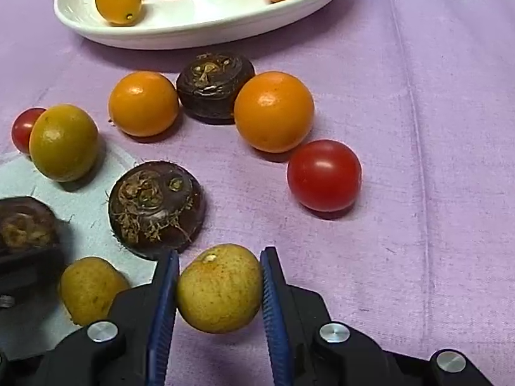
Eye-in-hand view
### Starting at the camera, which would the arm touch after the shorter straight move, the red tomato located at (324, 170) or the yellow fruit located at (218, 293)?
the yellow fruit

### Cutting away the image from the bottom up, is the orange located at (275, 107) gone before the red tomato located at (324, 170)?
no

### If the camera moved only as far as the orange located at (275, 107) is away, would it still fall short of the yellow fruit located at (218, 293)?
no

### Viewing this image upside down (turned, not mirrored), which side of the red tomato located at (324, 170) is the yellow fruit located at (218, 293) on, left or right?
right

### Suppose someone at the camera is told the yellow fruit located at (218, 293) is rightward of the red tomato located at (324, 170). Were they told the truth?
no

